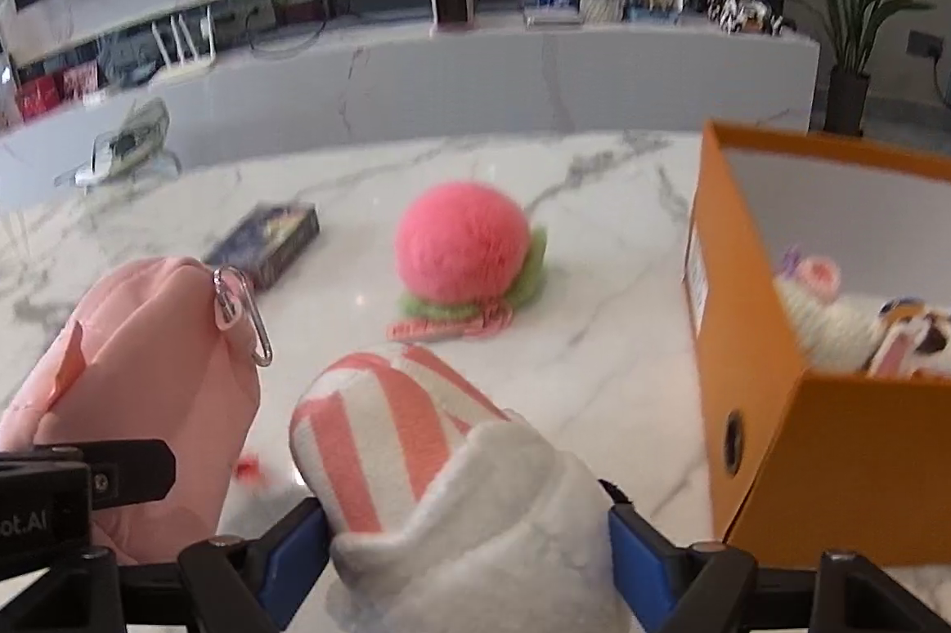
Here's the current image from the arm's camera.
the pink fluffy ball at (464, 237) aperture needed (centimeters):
8.0
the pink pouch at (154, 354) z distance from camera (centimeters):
17.6
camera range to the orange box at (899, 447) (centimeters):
17.6
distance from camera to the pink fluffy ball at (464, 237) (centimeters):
34.4
